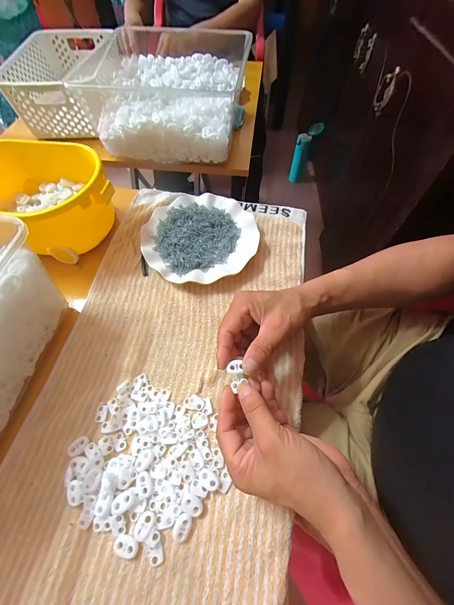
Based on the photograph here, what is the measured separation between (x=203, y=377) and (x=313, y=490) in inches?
6.40

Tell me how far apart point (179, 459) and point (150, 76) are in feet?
2.454

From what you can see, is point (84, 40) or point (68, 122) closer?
point (68, 122)

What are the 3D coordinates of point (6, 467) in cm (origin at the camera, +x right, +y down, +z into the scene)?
(-23.7, 17.8, 27.7)

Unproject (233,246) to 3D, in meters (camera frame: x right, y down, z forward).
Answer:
(0.011, -0.091, 0.417)

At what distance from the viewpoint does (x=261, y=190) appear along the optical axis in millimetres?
1306

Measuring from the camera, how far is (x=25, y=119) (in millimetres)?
552

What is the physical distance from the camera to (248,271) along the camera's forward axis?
0.391 metres

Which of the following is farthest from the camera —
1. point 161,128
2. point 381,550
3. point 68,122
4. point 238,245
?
point 68,122

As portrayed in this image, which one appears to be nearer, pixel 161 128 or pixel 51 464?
pixel 51 464

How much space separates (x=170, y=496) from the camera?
255mm

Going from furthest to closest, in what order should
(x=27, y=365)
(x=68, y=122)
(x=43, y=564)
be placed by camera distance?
(x=68, y=122)
(x=27, y=365)
(x=43, y=564)

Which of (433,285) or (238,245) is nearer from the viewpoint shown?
(433,285)

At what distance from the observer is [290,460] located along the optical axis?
0.667ft

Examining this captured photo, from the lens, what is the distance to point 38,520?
0.250m

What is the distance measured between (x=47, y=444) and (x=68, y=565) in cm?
11.1

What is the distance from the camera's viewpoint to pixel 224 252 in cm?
41.4

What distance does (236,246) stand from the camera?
416 millimetres

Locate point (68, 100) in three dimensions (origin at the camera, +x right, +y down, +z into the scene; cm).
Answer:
(-32.1, -41.0, 52.0)

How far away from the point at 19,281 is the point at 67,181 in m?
0.258

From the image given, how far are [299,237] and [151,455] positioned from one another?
0.375 metres

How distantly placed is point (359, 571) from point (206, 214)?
0.447 m

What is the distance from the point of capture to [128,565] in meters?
0.236
